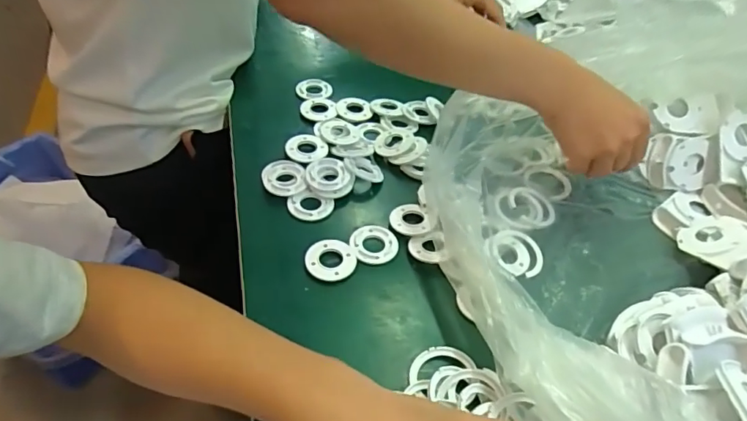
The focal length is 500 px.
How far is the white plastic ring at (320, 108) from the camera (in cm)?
59.3
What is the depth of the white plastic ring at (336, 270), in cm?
44.4
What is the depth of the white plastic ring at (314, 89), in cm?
62.7
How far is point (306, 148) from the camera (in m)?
0.539
